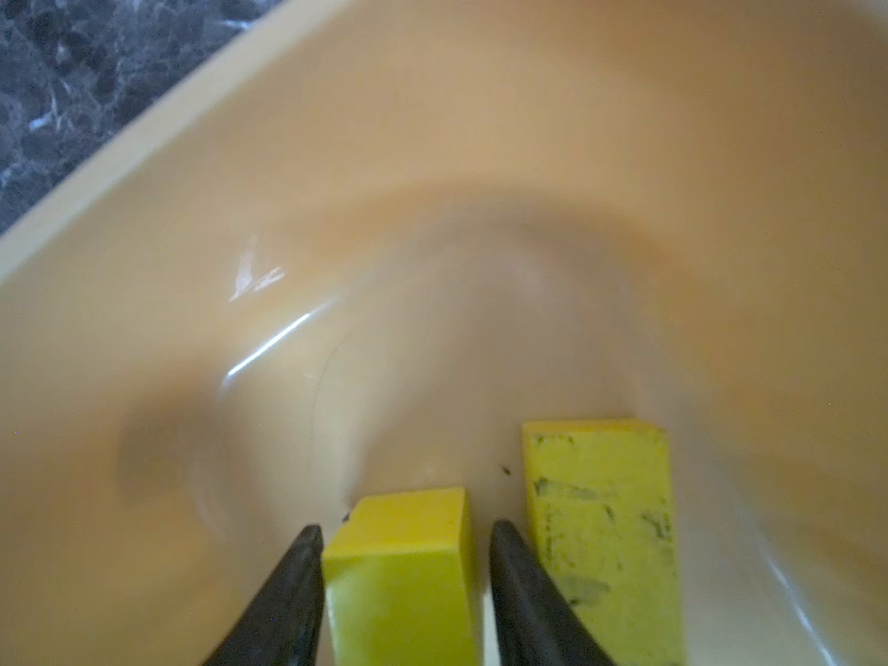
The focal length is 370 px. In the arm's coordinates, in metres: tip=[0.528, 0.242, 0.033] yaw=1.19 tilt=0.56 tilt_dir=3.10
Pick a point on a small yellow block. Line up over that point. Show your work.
Small yellow block: at (399, 576)
Where the gripper would land: (407, 542)
Error right in the image ≈ 0.002 m
Error up in the image ≈ 0.003 m
Image right, in the arm's axes = (cos(yaw), sin(yaw)) = (cos(1.19), sin(1.19)) = (0.372, 0.928)
Image up, in the arm's axes = (-sin(yaw), cos(yaw)) = (-0.928, 0.372)
Move = error right × image right + error up × image up = 0.002 × (0.372, 0.928) + 0.003 × (-0.928, 0.372) = (-0.002, 0.003) m
Goal = tip + move = (0.528, 0.242) + (-0.002, 0.003) = (0.526, 0.245) m
Distance to move = √((-0.002)² + 0.003²) = 0.004 m
Lined up already (within 0.02 m)? 0.004 < 0.02, so yes
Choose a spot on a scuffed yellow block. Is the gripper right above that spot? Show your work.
Scuffed yellow block: at (601, 518)
Where the gripper would land: (407, 542)
Error right in the image ≈ 0.045 m
Error up in the image ≈ 0.012 m
Image right, in the arm's axes = (cos(yaw), sin(yaw)) = (cos(1.19), sin(1.19)) = (0.372, 0.928)
Image up, in the arm's axes = (-sin(yaw), cos(yaw)) = (-0.928, 0.372)
Move = error right × image right + error up × image up = 0.045 × (0.372, 0.928) + 0.012 × (-0.928, 0.372) = (0.006, 0.046) m
Goal = tip + move = (0.528, 0.242) + (0.006, 0.046) = (0.534, 0.288) m
Distance to move = √(0.006² + 0.046²) = 0.046 m
Lined up (within 0.02 m)? 0.046 ≥ 0.02, so no
